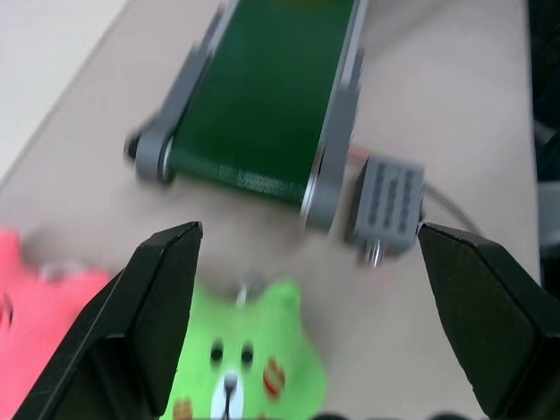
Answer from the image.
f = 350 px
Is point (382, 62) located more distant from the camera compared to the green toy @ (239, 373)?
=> Yes.
